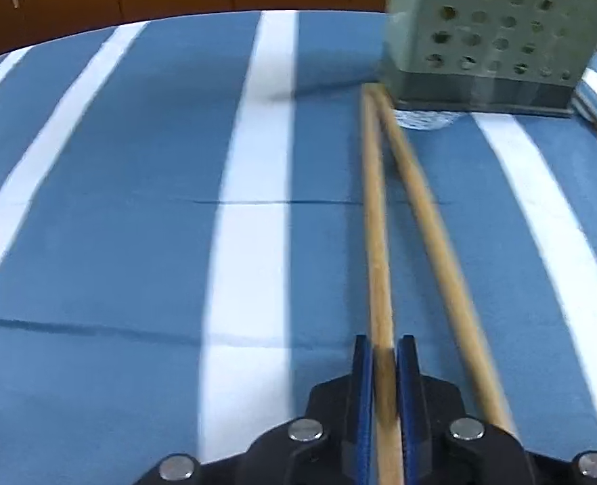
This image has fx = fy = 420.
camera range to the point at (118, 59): 269 mm
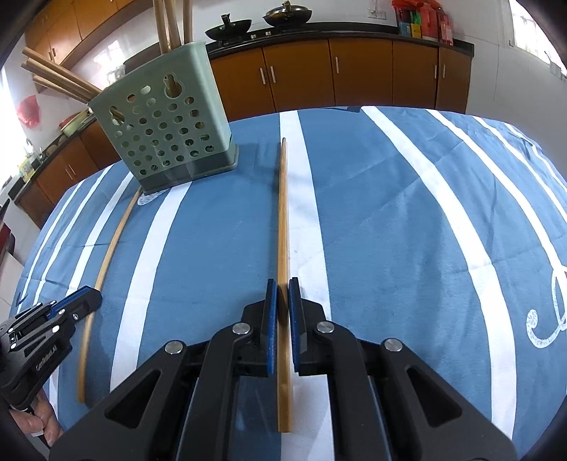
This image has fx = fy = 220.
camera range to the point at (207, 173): 226 mm
